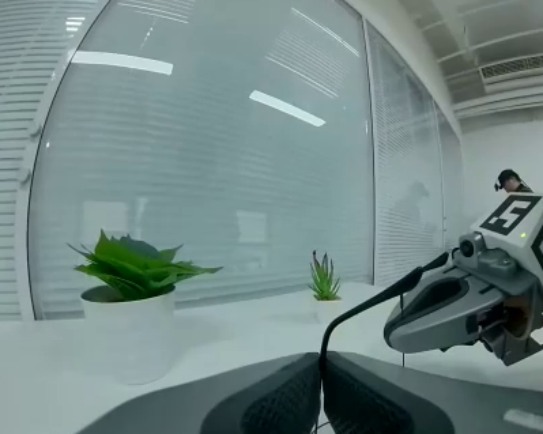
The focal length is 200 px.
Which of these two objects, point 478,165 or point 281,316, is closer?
point 281,316

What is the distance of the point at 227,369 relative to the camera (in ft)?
0.693

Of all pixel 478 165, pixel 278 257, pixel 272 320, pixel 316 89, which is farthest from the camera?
pixel 478 165

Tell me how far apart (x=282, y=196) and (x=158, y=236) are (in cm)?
34.4

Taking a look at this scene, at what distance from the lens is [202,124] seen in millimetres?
525

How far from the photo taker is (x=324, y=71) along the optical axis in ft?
2.472

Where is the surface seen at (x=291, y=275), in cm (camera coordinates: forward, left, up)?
(61.3, -5.9, -17.9)

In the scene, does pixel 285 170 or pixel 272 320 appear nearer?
pixel 272 320

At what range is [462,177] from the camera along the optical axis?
1.781m

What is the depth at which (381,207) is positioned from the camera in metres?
0.862

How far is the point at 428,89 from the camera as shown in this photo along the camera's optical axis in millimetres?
1432

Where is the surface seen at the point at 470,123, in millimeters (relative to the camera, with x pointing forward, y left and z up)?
(1916, -2567, 1449)

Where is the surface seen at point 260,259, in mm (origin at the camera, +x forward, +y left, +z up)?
(572, 32, -116)

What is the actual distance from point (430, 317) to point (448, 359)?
0.151 m

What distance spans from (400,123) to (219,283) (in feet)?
4.212

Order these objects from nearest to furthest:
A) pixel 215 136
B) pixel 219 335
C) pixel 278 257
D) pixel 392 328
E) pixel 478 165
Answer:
pixel 392 328 → pixel 219 335 → pixel 215 136 → pixel 278 257 → pixel 478 165

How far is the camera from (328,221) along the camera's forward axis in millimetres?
699

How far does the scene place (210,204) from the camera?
0.523m

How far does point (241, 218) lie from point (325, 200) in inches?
12.12

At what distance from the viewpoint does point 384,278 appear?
84.0 cm

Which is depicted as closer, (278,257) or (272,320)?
(272,320)

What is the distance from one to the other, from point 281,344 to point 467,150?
3175 mm

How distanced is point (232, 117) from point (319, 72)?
0.444 meters
